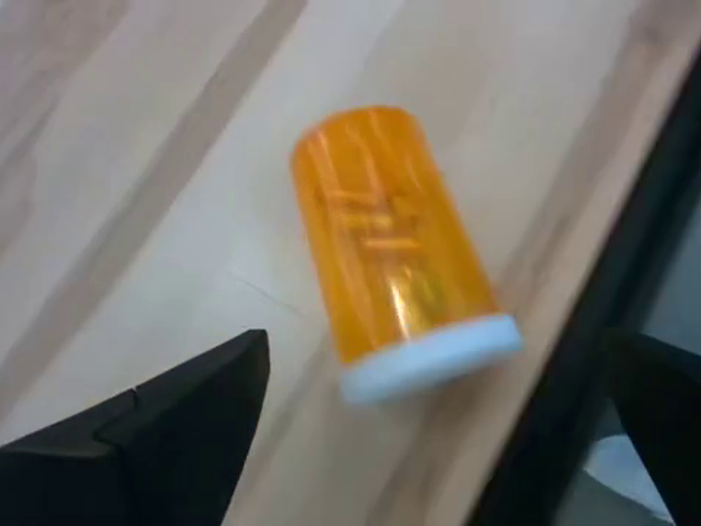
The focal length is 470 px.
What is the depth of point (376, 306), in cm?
10.5
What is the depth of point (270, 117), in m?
0.16
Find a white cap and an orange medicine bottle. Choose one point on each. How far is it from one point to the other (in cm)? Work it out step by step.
White cap: at (431, 358), depth ≈ 9.8 cm
Orange medicine bottle: at (395, 249), depth ≈ 10.7 cm
Offset in the image plane ≈ 2.4 cm
Depth offset = 10.7 - 9.8 = 0.9 cm
Straight-line distance = √(offset in the image plane² + depth offset²) = √(2.4² + 0.9²) = 2.6 cm
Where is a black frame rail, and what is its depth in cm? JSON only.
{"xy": [606, 294], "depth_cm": 14.6}
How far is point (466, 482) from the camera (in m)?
0.13
